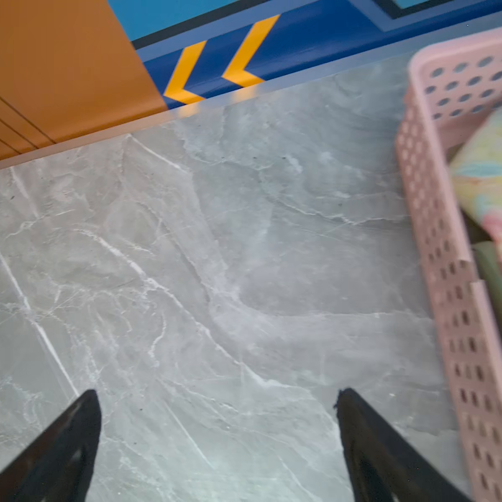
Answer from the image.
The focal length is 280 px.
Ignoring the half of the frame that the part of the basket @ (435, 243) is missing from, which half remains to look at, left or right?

Right.

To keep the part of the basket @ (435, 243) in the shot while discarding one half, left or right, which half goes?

Left.

